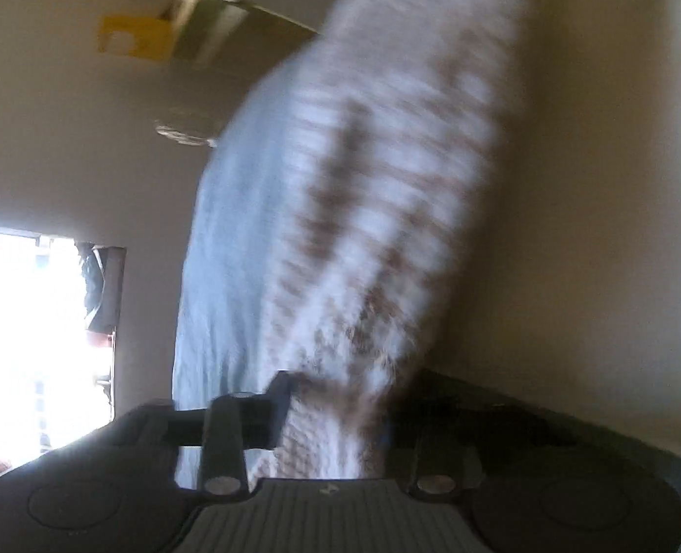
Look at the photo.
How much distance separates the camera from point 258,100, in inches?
20.2 inches.
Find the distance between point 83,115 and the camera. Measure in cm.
101.2 centimetres.
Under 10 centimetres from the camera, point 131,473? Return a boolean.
True
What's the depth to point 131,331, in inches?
48.8 inches.
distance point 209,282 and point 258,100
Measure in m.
0.291 metres.
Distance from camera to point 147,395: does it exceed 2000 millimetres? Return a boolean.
False
